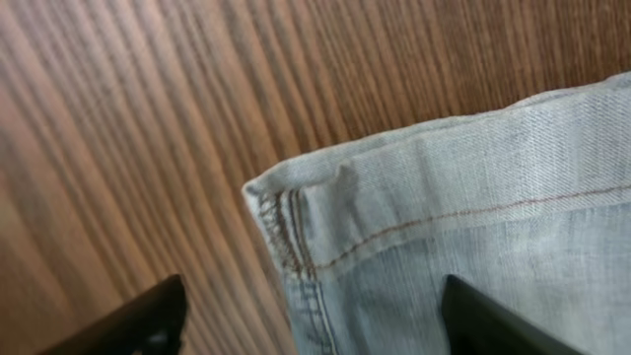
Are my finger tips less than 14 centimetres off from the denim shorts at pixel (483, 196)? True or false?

True.

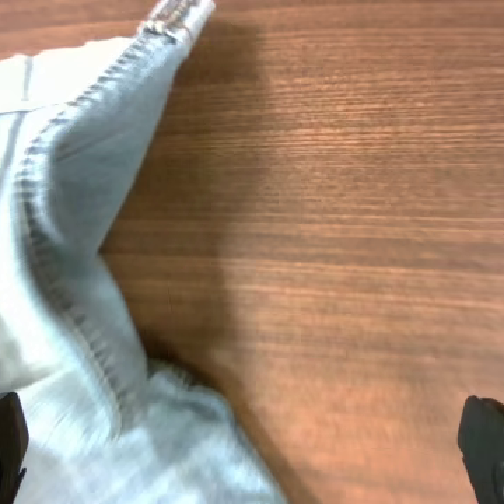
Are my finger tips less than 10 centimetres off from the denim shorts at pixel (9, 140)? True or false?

False.

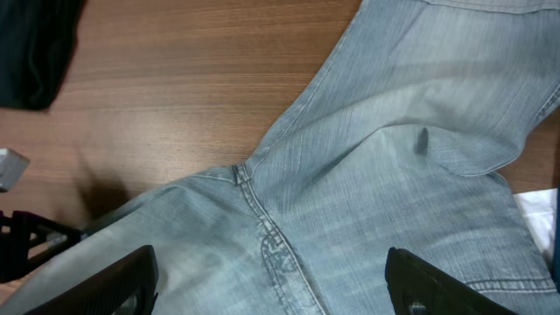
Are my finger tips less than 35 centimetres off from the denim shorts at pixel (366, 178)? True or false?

True.

